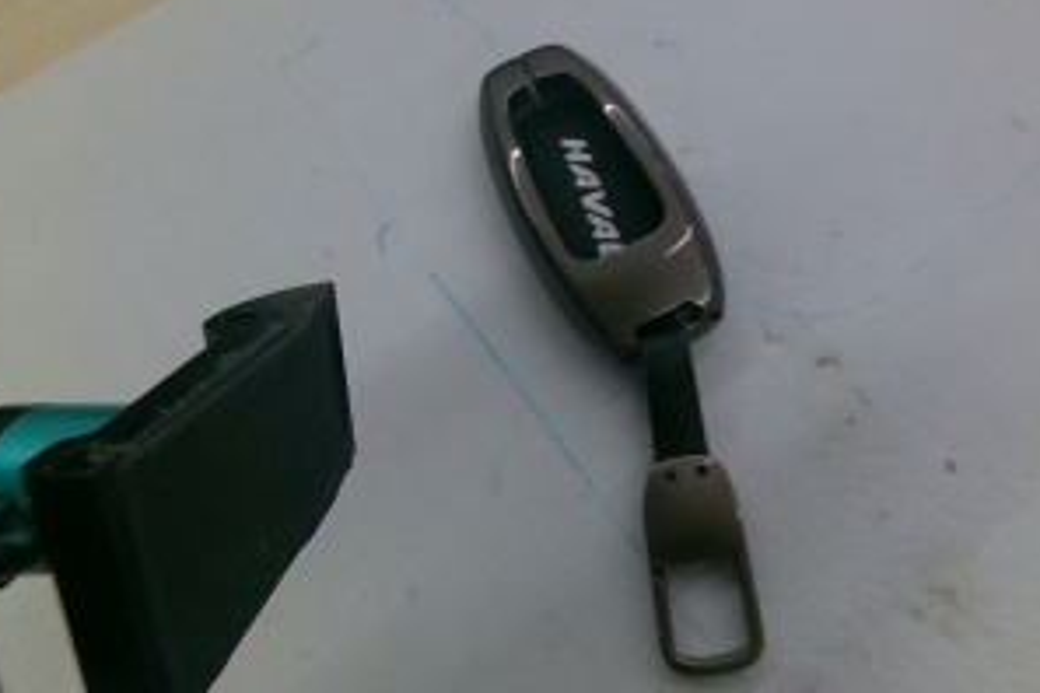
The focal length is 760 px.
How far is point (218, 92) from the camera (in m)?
0.222
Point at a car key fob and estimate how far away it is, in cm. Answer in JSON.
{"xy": [593, 194], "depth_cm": 18.3}
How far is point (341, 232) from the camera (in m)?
0.202
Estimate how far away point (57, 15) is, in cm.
26.4
